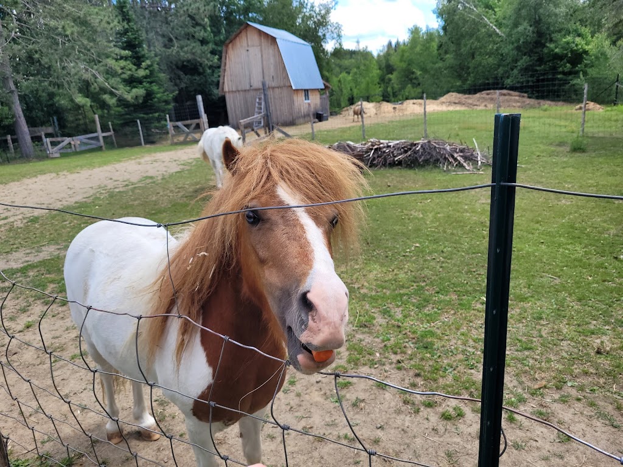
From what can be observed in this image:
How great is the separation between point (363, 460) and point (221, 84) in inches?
1036

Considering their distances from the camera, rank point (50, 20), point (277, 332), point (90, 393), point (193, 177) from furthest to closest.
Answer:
point (50, 20) > point (193, 177) > point (90, 393) > point (277, 332)

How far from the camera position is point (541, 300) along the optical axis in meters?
4.08

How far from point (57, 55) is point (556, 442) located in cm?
2370

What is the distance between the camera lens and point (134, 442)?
285 cm

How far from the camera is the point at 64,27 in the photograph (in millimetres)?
18109

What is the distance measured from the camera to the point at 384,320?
4008 mm

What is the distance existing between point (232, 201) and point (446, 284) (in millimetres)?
3674

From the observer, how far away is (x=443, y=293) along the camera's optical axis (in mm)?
4406

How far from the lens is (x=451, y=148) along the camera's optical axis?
10594 millimetres

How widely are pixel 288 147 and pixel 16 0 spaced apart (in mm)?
23158

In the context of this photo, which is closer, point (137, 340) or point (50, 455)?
point (137, 340)

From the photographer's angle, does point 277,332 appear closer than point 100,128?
Yes

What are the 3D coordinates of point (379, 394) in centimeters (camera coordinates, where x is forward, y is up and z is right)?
(307, -127, 53)

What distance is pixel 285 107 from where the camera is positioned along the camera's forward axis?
24.5 metres

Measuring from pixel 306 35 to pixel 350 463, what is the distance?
139ft

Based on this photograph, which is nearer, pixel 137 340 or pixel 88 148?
pixel 137 340

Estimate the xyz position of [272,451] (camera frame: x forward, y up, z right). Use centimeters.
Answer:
(266, -149, -26)

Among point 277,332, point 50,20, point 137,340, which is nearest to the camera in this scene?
point 277,332

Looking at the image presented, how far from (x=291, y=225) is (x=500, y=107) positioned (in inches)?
913

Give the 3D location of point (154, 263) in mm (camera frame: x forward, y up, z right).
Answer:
(2215, -171, -890)

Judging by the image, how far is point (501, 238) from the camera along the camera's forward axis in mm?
981

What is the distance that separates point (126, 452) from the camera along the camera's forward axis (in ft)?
9.07
